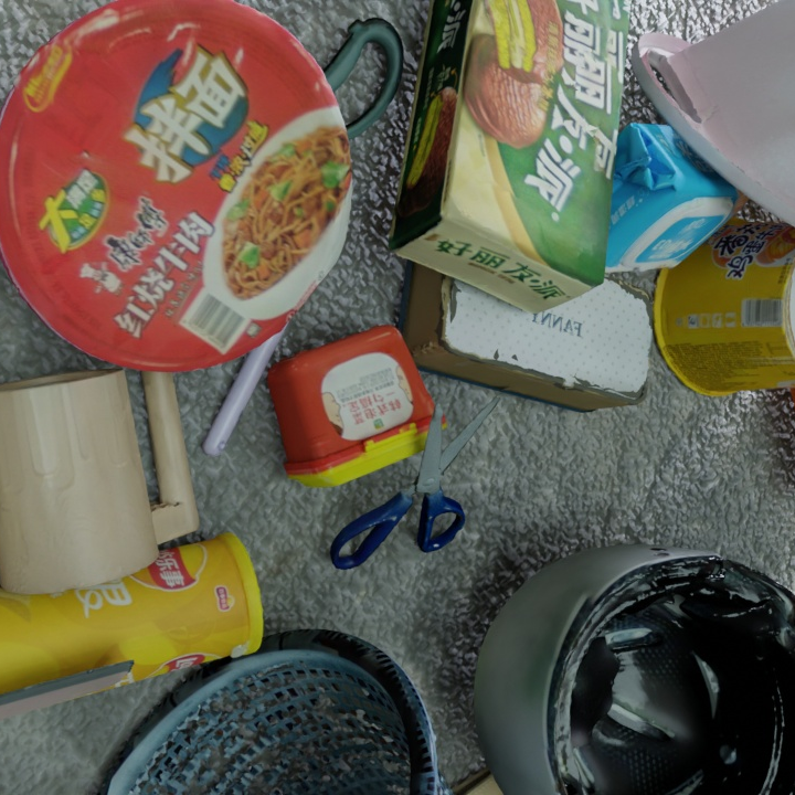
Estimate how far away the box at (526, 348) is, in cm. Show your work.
Endpoints: (400, 326), (652, 346)
Actual span ≈ 16.5 cm
Apparent span = √((652 − 400)² + (346 − 326)²) = 253 px
Focal length ≈ 1010 px
Distance from the camera = focal length × actual span / apparent span = 1010 × 16.5 / 253 = 65.9 cm
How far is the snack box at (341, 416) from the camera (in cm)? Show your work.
Endpoints: (282, 446), (432, 397)
Actual span ≈ 9.4 cm
Apparent span = √((432 − 282)² + (446 − 397)²) = 158 px
Distance from the camera = focal length × actual span / apparent span = 1010 × 9.4 / 158 = 60.1 cm
